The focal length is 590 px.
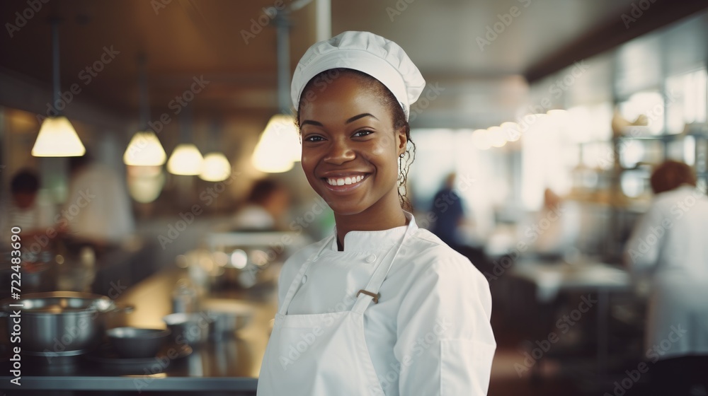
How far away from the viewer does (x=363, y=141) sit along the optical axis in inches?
47.1

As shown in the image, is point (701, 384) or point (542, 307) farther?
point (542, 307)

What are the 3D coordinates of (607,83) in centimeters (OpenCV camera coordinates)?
(268, -121, 622)

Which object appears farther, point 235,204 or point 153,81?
point 235,204

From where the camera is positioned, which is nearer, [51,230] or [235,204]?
[51,230]

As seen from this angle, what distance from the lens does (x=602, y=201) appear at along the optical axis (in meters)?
5.52

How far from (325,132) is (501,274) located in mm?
6118

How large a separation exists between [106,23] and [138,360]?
7.97 feet

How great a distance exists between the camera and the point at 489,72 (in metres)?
6.18

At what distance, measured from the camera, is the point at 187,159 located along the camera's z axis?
16.2 feet

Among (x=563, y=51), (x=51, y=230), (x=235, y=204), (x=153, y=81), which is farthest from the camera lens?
(x=235, y=204)

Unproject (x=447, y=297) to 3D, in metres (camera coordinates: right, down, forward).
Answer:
(0.17, 0.18, 1.07)

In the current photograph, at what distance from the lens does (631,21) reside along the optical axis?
4.14 m

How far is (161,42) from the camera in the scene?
431cm

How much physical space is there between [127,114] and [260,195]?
158 inches

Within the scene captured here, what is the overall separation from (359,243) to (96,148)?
26.7ft

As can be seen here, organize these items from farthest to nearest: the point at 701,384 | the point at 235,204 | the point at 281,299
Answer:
the point at 235,204
the point at 701,384
the point at 281,299

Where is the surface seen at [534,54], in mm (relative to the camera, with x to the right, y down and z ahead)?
(1608, -1281, 5246)

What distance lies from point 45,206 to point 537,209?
8.02m

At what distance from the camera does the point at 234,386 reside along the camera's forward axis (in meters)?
2.00

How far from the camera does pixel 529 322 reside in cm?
649

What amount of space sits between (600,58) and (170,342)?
4.23 m

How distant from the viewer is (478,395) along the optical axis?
1063 millimetres
